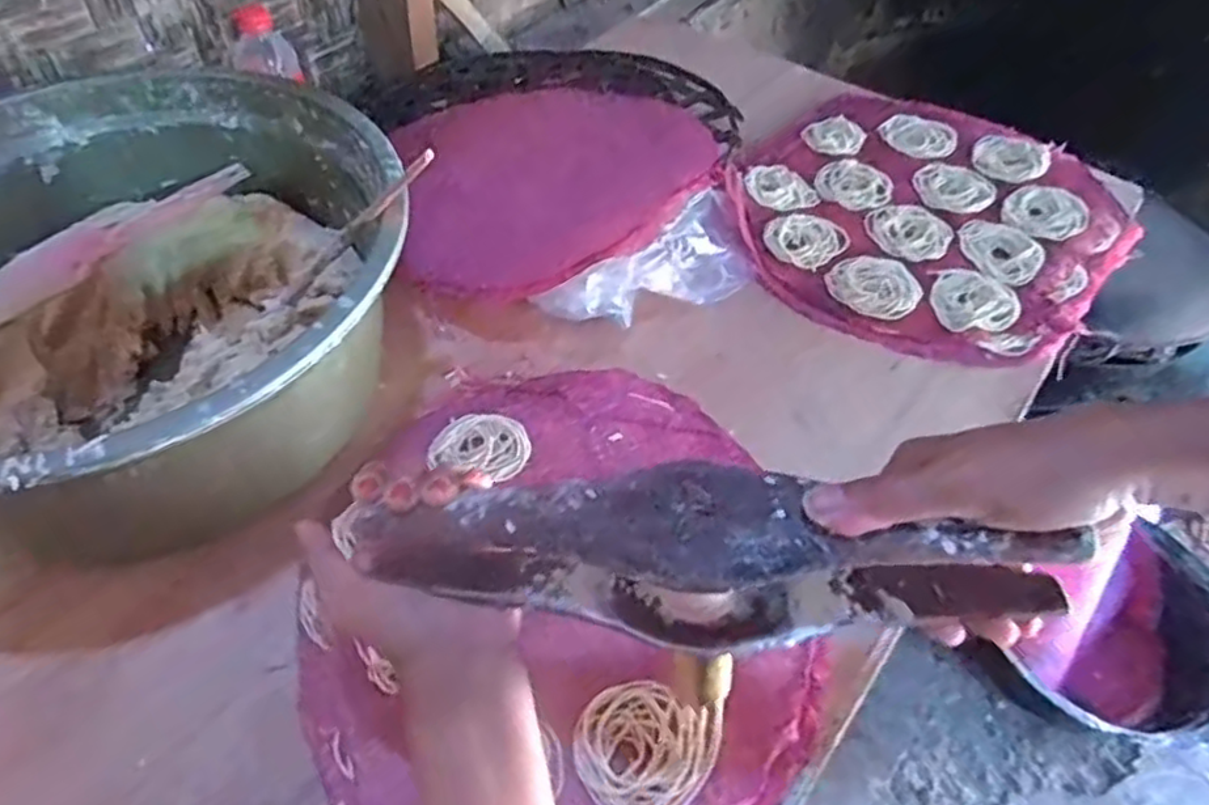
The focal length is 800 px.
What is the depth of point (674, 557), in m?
0.337
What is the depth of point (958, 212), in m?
0.766
